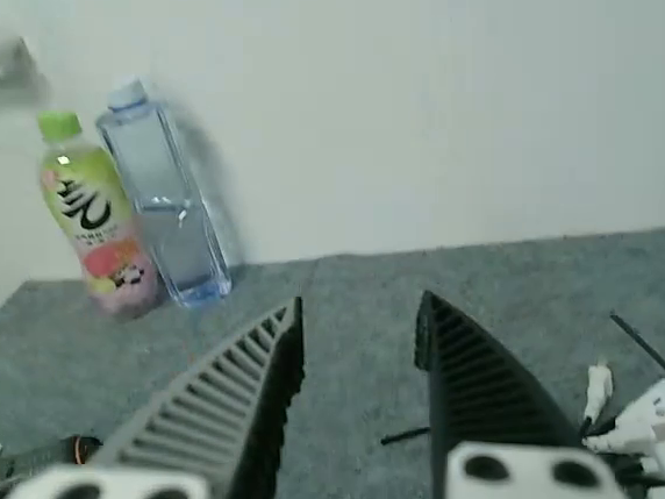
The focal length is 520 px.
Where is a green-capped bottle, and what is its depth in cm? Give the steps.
Position in the image: (93, 216)
Opposite edges: (50, 112), (135, 314)
Apparent size = sqrt((135 - 50)^2 + (314 - 112)^2) = 219 px
Actual size: about 20.7 cm
Depth = focal length * actual size / apparent size = 520 * 20.7 / 219 = 49.2 cm
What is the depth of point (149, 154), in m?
0.475
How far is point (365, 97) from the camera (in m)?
0.498
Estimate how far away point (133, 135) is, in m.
0.463
